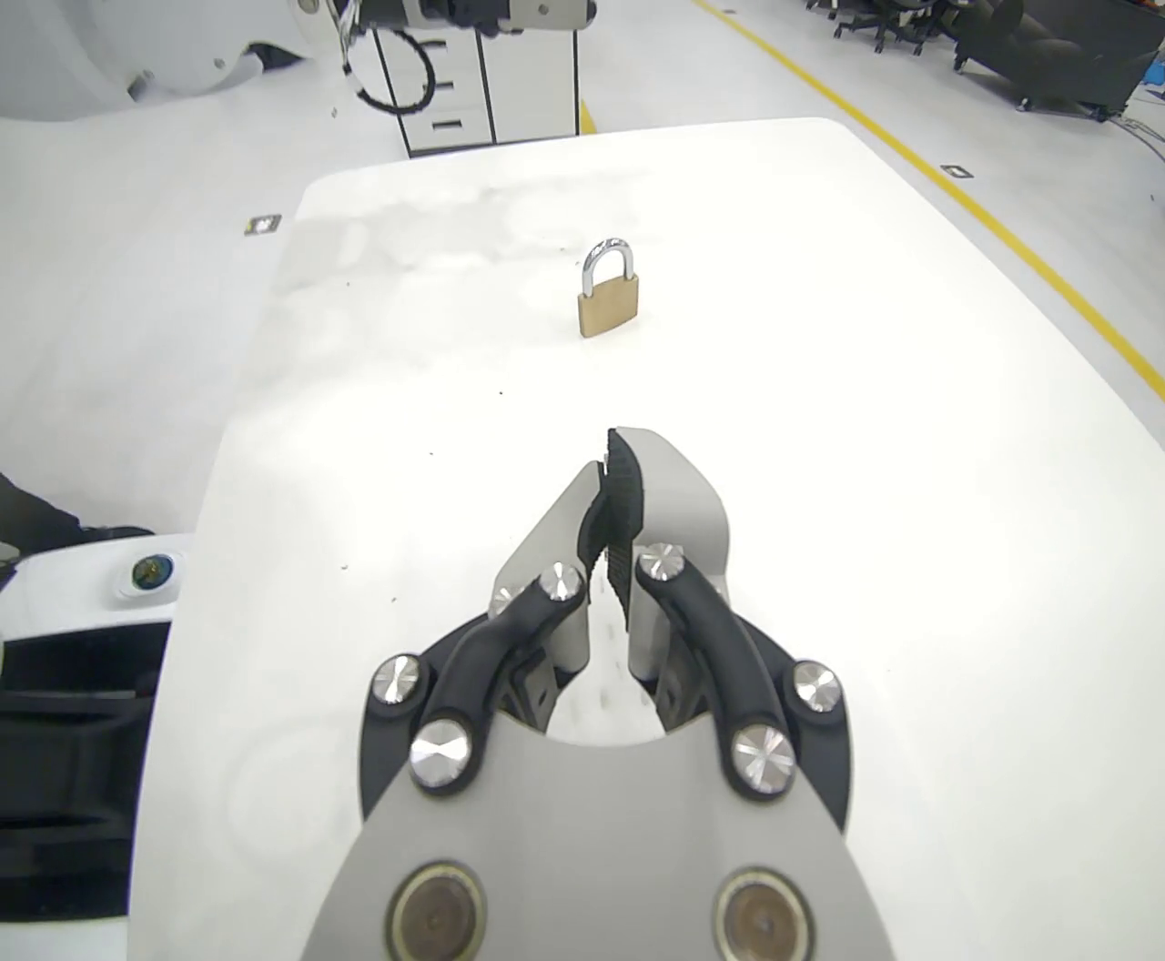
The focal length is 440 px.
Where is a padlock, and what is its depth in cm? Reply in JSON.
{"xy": [608, 305], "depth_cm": 29.6}
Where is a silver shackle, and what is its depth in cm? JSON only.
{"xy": [608, 245], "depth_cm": 26.8}
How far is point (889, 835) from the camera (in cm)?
15.1
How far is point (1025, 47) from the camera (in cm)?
221.9
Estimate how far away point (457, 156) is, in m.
0.475
